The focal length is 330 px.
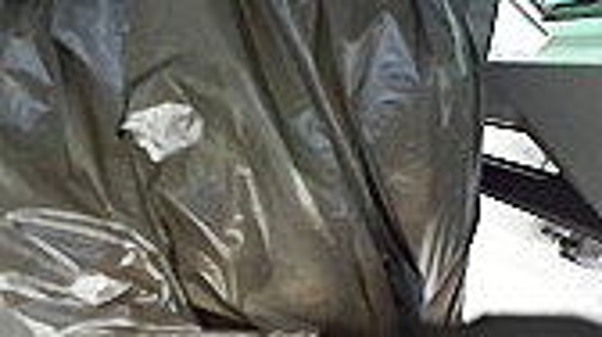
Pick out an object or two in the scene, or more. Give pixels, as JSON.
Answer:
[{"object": "dark plastic trash bag", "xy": [288, 170]}]

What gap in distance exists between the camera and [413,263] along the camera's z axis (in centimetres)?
14.1
